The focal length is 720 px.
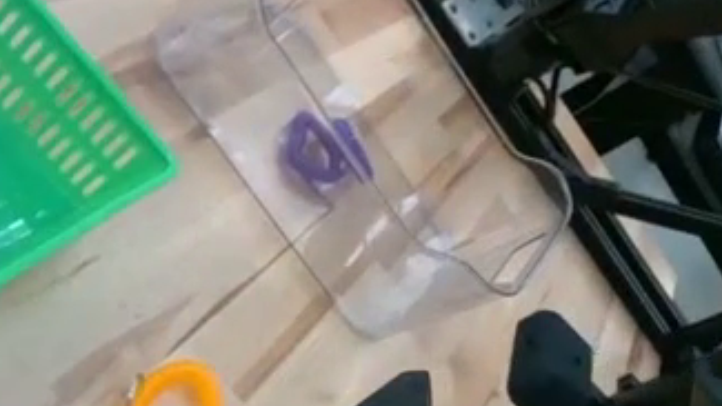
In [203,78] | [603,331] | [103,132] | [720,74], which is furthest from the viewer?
[720,74]

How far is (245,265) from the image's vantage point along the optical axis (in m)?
0.439

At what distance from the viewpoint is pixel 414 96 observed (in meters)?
0.644

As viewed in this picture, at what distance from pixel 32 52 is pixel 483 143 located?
42.4 centimetres

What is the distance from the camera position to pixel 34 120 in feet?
1.213

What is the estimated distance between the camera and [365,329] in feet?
1.549

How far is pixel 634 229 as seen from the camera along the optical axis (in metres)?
0.799

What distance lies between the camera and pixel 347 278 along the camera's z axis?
48.5cm

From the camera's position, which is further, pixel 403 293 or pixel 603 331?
pixel 603 331

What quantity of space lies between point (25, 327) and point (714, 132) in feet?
2.933

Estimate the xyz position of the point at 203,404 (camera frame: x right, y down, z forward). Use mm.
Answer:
(-77, 102, 373)

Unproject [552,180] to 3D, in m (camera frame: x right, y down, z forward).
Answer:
(0.196, -0.024, 0.725)

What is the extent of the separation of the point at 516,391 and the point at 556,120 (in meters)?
0.483

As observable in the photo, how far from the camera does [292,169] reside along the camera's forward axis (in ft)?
1.614

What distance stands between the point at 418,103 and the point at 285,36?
0.463 feet

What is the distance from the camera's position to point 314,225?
48.5 centimetres

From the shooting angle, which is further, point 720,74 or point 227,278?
point 720,74

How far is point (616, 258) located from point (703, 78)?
35.6 centimetres

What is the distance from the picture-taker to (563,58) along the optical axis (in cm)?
65.0

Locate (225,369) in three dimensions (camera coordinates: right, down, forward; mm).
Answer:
(-70, 89, 397)

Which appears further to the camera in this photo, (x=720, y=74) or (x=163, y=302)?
(x=720, y=74)

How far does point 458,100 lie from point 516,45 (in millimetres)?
74

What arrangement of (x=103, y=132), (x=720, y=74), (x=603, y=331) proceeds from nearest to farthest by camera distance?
(x=103, y=132) < (x=603, y=331) < (x=720, y=74)
